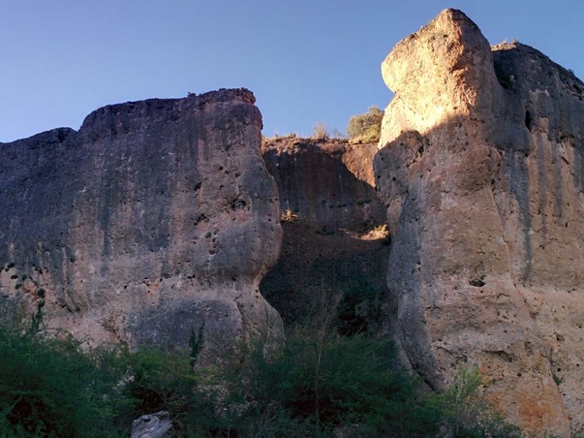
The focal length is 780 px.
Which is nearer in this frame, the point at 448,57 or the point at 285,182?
the point at 448,57

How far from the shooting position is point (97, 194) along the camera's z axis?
16753 millimetres

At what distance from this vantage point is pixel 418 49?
15169mm

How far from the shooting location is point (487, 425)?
11.5m

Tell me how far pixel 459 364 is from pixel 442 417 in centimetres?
123

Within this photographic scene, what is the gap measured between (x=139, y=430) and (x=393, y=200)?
7.03 meters

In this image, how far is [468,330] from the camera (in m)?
12.7

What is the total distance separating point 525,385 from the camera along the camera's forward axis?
12.3 meters

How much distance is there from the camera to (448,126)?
14199 millimetres

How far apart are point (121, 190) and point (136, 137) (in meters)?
1.29

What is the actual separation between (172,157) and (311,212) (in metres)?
5.97

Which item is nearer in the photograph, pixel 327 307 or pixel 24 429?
pixel 24 429

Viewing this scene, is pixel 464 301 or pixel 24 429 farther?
pixel 464 301

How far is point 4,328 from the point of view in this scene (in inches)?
401

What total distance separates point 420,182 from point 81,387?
728 centimetres

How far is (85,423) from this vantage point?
9.57m

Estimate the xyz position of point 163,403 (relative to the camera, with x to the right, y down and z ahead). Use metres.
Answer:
(-2.01, 2.88, 12.17)

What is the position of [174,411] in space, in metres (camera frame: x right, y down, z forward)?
(-1.81, 2.96, 12.02)

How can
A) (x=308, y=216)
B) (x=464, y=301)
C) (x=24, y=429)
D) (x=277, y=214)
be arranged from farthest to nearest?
1. (x=308, y=216)
2. (x=277, y=214)
3. (x=464, y=301)
4. (x=24, y=429)

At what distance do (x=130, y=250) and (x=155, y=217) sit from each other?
84 centimetres

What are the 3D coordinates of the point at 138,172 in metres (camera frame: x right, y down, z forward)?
(-3.27, -0.98, 16.58)

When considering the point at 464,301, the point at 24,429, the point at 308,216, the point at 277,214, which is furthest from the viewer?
the point at 308,216

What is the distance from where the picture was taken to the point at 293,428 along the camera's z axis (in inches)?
448
